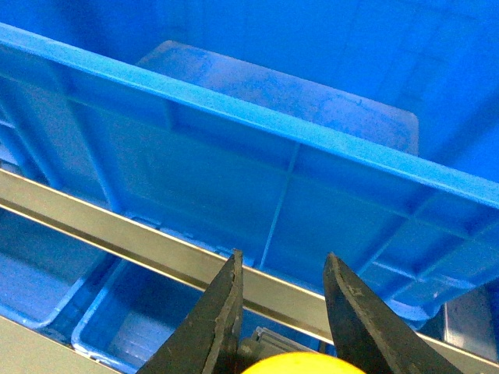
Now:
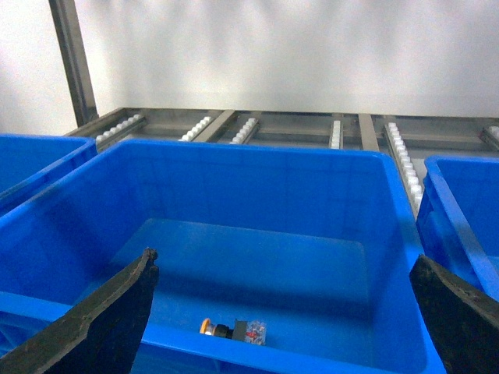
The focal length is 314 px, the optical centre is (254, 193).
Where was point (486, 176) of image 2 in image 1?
out of view
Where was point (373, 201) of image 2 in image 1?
[459, 58]
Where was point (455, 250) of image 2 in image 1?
out of view
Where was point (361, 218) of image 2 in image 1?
[430, 82]
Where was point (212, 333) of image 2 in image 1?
hidden
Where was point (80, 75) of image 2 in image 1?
out of view
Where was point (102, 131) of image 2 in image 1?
out of view
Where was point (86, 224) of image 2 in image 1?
[94, 8]
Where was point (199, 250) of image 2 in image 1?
[227, 85]
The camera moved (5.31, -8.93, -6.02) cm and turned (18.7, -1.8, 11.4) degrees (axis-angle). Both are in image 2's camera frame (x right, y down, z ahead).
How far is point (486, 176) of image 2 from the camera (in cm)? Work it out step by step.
Same point in image 1: out of view, so can't triangulate
Estimated depth ≈ 41.8 cm
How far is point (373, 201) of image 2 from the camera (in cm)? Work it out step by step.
Same point in image 1: (459, 58)
Lens distortion: small
Without the rotation = (459, 58) rotated by (-18.7, 1.8, -11.4) degrees = (434, 131)
Shift in y = 131 − 201 = -70 px
Pixels from centre = 131 − 193 = -62 px
Depth = (focal length × move down − pixels from centre × move ahead) / shift = (314 × (-8.93) − (-62) × (-6.02)) / (-70) = (-2804.02 − 373.24) / (-70) = -3177.26 / (-70) = 45.4 cm
